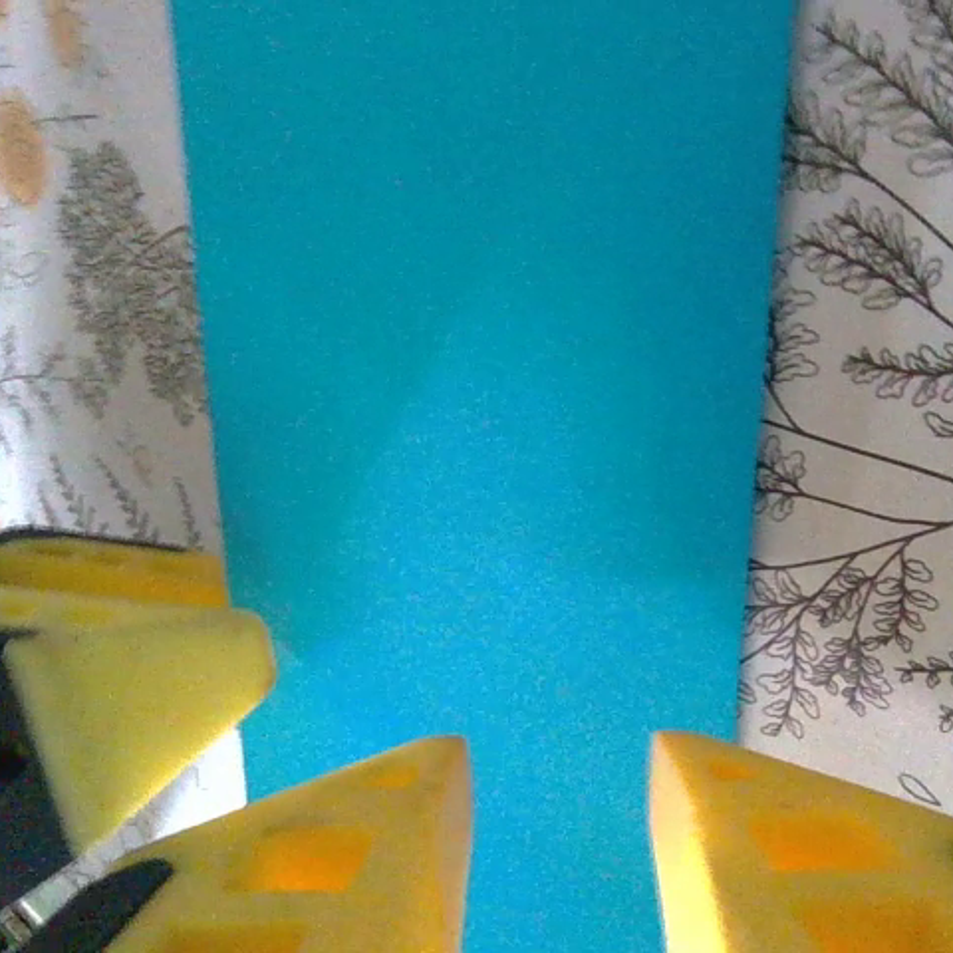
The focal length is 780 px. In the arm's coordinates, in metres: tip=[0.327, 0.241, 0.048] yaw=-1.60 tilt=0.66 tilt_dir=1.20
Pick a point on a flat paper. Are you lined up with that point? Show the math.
Flat paper: pixel (485, 358)
Spot straight below the gripper: (682, 669)
Error right in the image ≈ -0.030 m
Error up in the image ≈ 0.047 m
Image right, in the arm's axes = (cos(yaw), sin(yaw)) = (cos(-1.60), sin(-1.60)) = (-0.029, -1.000)
Image up, in the arm's axes = (-sin(yaw), cos(yaw)) = (1.000, -0.029)
Move = error right · image right + error up · image up = -0.030 · (-0.029, -1.000) + 0.047 · (1.000, -0.029) = (0.048, 0.029) m
Target = tip + move = (0.327, 0.241) + (0.048, 0.029) = (0.375, 0.270) m
Distance to move = √(0.048² + 0.029²) = 0.056 m
Lined up (within 0.02 m)? 0.056 ≥ 0.02, so no
